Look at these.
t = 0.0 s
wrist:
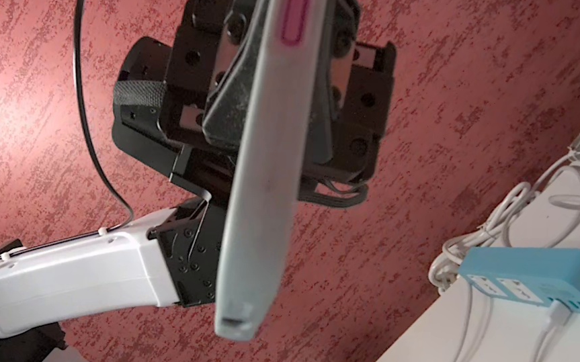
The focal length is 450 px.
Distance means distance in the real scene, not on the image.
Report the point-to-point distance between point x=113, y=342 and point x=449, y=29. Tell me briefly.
Roughly 66.3 cm.
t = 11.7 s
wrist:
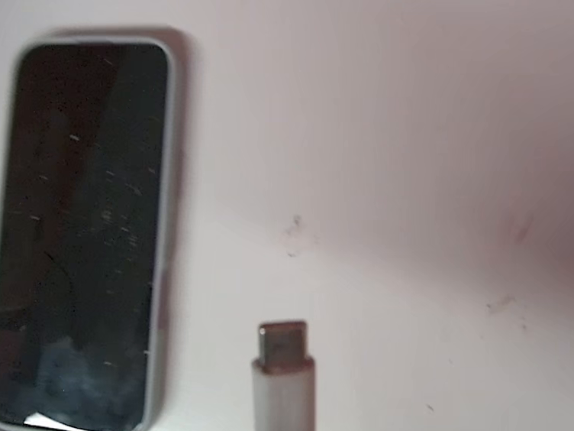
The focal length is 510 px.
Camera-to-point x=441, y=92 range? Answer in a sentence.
I'd say 19.9 cm.
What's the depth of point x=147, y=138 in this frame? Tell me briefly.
Maybe 20.5 cm.
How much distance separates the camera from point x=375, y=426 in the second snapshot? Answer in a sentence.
The depth is 19.4 cm.
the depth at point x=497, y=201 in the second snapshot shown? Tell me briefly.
Around 19.2 cm.
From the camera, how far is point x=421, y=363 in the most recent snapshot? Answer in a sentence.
That's 19.3 cm.
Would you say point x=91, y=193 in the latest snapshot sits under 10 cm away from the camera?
no
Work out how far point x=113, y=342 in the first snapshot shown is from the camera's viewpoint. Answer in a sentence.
It's 70.8 cm away.
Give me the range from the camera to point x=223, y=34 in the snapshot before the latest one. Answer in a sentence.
I'd say 19.8 cm.
